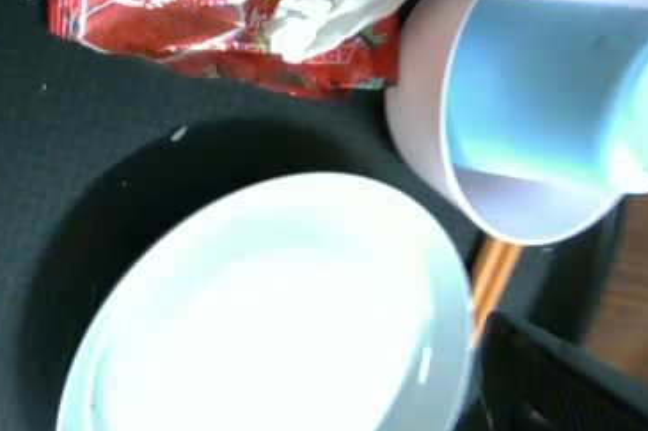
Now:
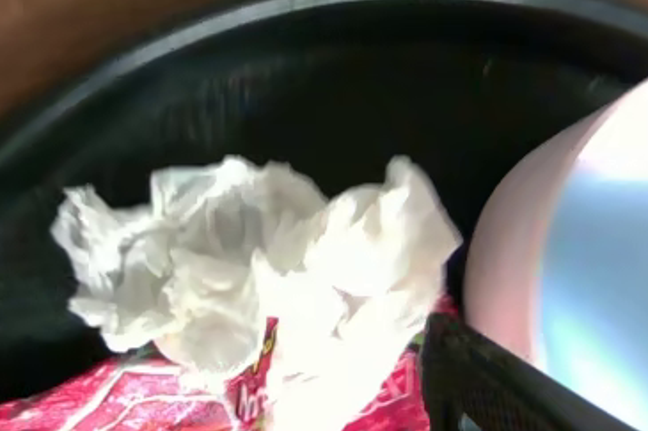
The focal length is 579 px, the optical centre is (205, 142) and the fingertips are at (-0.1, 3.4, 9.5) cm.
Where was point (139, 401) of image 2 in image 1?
out of view
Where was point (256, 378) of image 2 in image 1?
[265, 5]
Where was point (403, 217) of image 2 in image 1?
out of view
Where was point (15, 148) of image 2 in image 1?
out of view
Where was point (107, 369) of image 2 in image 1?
out of view
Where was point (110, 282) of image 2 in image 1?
out of view
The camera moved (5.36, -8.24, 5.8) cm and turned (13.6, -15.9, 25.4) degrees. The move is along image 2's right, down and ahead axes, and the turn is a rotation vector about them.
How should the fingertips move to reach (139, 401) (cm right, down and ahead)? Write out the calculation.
Same point in image 1: out of view, so can't triangulate
Estimated depth: about 14.3 cm
Right of the camera = (x - centre x) * depth / focal length = (139 - 205) * 14.3 / 579 = -1.6 cm
Down from the camera = (y - centre y) * depth / focal length = (401 - 142) * 14.3 / 579 = 6.4 cm
Offset = (right, down, depth) - fingertips = (-1.6, 6.4, 14.3) - (-0.1, 3.4, 9.5) = (-1.5, 3.0, 4.8) cm
Between the fingers? no
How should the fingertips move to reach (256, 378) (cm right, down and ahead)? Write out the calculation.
Same point in image 1: (265, 5)
Lens distortion: small
Corrected for the turn = (265, 5) rotated by (-13.6, 15.9, -25.4) degrees = (389, 89)
Shift in y = 89 - 378 = -289 px
Pixels from centre = 89 - 142 = -53 px
Depth = (focal length * move down - pixels from centre * move ahead) / shift = (579 * (-8.24) - (-53) * 5.8) / (-289) = (-4770.96 - (-307.4)) / (-289) = -4463.56 / (-289) = 15.4 cm
Right of the camera = (x - centre x) * depth / focal length = (256 - 205) * 15.4 / 579 = 1.4 cm
Down from the camera = (y - centre y) * depth / focal length = (378 - 142) * 15.4 / 579 = 6.3 cm
Offset = (right, down, depth) - fingertips = (1.4, 6.3, 15.4) - (-0.1, 3.4, 9.5) = (1.5, 2.9, 5.9) cm
Between the fingers? no
